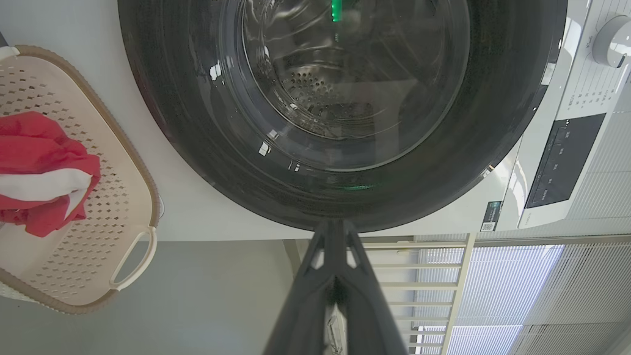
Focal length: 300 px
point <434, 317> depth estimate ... 198.8 centimetres
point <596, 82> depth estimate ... 37.0 centimetres
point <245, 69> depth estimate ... 44.1 centimetres
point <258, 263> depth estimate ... 133.2 centimetres
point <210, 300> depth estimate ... 93.9 centimetres
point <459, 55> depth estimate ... 38.2 centimetres
